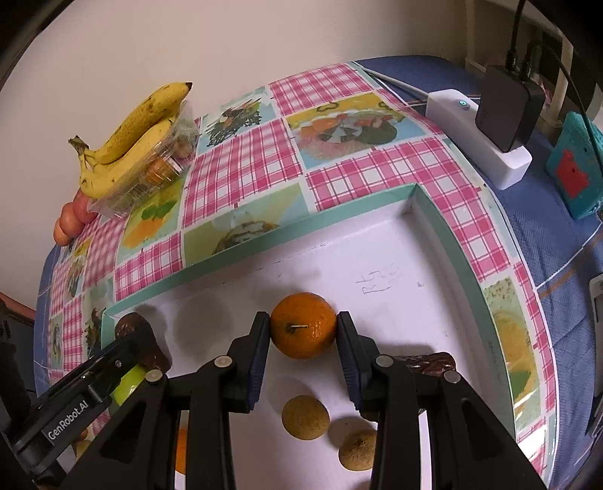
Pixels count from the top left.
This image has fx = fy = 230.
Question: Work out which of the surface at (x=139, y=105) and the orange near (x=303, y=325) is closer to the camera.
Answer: Going with the orange near (x=303, y=325).

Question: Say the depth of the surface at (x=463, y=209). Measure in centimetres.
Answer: It's roughly 13.3 centimetres from the lens.

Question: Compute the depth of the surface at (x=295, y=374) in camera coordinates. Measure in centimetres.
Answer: Estimated at 12.8 centimetres.

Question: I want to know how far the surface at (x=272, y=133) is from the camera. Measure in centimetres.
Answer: Approximately 22.8 centimetres.

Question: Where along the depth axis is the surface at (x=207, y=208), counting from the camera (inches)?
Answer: The camera is 7.7 inches from the surface at (x=207, y=208).

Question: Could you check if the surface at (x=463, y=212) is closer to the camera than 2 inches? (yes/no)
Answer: No

